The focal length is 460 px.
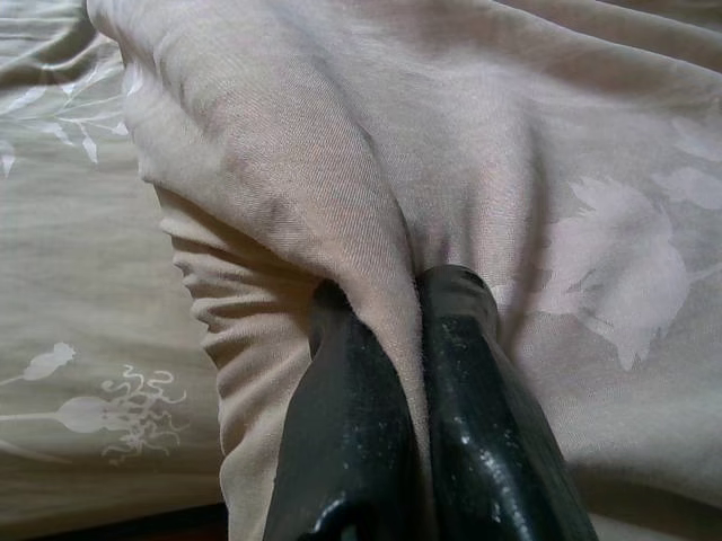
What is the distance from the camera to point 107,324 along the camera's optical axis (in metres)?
0.280

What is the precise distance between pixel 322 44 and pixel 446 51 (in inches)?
1.84

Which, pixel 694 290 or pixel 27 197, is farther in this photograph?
pixel 27 197

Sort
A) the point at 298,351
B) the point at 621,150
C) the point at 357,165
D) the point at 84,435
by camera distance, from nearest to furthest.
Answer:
the point at 357,165 → the point at 298,351 → the point at 621,150 → the point at 84,435

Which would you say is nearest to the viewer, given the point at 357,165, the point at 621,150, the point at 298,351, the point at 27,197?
the point at 357,165

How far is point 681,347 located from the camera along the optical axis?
0.105 meters

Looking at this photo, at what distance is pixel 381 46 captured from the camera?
141mm

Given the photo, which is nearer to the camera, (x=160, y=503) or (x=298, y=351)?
(x=298, y=351)

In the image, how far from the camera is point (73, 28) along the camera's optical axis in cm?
36.3

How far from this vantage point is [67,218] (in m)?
0.308

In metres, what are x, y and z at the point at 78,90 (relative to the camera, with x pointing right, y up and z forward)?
(-0.220, 0.140, 0.346)

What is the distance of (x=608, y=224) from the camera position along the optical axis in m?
0.122

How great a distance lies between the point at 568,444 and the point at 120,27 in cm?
18.8

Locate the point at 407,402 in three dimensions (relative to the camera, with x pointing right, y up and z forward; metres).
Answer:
(0.006, -0.017, 0.060)

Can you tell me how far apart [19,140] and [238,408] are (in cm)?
32.6

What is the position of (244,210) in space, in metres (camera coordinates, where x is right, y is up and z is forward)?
(-0.023, 0.012, 0.088)

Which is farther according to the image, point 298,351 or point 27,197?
point 27,197

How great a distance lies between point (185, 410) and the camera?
0.870 ft

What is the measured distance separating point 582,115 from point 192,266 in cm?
14.0

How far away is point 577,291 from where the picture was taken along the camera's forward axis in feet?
0.357

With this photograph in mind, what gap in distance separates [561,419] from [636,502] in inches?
0.81

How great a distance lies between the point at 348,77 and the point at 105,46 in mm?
342

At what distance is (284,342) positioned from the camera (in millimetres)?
112
